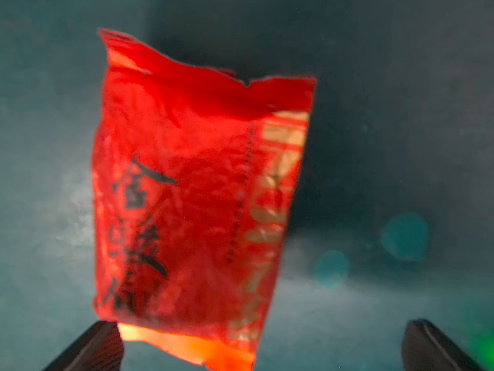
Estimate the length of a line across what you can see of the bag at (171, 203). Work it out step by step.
True size ≈ 5.3 cm
Edge pixels: (93, 187), (285, 227)
Size in the image = √((285 - 93)² + (227 - 187)²) = 196 px
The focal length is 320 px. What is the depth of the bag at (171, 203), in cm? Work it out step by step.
Depth = focal length × true size / size in the image = 320 × 5.3 / 196 = 8.7 cm
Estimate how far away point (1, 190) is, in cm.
11.8
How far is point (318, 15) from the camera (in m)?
0.094
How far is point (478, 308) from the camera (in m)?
0.126
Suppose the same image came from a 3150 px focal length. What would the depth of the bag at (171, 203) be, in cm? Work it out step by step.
Depth = focal length × true size / size in the image = 3150 × 5.3 / 196 = 85.2 cm
